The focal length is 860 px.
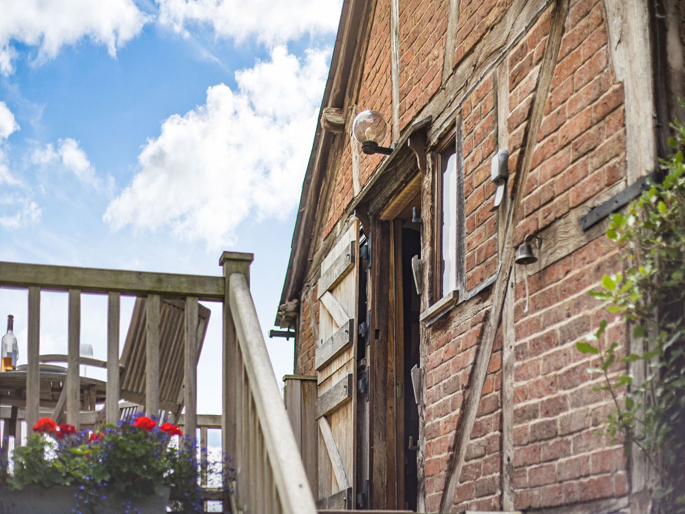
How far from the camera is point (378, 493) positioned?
5855 millimetres

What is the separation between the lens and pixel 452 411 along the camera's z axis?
177 inches

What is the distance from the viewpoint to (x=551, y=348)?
3576 mm

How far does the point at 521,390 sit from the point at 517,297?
43cm

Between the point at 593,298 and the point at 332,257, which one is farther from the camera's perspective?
the point at 332,257

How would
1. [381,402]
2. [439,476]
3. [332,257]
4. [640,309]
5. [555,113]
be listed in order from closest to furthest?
[640,309] < [555,113] < [439,476] < [381,402] < [332,257]

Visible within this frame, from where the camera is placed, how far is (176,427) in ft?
9.89

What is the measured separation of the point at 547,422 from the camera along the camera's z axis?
11.6 ft

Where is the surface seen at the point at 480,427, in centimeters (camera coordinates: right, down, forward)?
(67, 83, 416)

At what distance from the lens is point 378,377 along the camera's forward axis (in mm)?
6066

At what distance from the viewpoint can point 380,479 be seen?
5914 millimetres

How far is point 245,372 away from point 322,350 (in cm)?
412

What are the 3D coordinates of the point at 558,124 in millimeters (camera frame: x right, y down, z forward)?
(938, -576, 3736)

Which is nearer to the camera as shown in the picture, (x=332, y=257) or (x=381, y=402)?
(x=381, y=402)

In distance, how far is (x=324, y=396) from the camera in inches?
276

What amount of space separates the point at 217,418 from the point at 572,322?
5125mm

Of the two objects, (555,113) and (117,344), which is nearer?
(117,344)

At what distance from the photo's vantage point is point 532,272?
381 centimetres

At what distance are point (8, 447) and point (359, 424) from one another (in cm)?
353

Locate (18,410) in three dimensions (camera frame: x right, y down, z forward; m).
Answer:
(-1.92, 0.91, 5.09)

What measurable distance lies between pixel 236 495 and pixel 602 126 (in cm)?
198

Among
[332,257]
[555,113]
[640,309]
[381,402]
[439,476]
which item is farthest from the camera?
[332,257]

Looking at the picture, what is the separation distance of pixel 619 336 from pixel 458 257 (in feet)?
5.52
